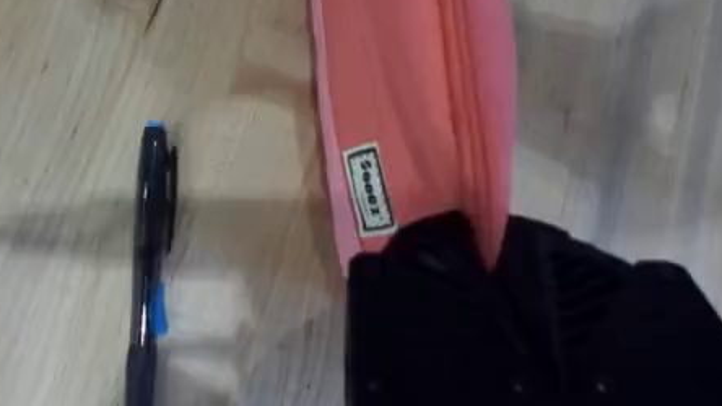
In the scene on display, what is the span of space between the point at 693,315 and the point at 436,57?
4.07 inches

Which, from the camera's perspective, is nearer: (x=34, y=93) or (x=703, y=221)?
(x=34, y=93)

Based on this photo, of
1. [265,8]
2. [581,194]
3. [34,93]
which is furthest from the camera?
[581,194]

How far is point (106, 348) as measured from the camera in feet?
0.81

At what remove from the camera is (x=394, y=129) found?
8.11 inches

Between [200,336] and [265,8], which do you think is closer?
[200,336]

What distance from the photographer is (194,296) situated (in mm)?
257

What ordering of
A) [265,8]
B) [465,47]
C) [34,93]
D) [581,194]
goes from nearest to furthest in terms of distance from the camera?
1. [465,47]
2. [34,93]
3. [265,8]
4. [581,194]

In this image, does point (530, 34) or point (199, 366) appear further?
point (530, 34)

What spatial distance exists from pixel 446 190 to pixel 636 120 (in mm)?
178

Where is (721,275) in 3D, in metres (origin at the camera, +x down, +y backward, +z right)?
(0.038, -0.320, 0.188)

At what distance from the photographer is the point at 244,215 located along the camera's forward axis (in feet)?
0.87

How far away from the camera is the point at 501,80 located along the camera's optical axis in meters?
0.19

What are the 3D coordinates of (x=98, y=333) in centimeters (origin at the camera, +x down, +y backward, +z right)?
(5.5, -24.6, -11.0)

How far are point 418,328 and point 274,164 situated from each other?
15.1cm

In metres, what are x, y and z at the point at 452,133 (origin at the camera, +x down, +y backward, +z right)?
(-0.022, -0.191, 0.029)

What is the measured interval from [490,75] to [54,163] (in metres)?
0.19

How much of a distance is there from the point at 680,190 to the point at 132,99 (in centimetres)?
28.1

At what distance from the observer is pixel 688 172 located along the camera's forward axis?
324mm

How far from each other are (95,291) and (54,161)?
0.06 m

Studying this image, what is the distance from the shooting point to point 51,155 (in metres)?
0.25

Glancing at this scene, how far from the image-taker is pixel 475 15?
18.8 centimetres

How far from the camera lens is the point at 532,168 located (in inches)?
11.93
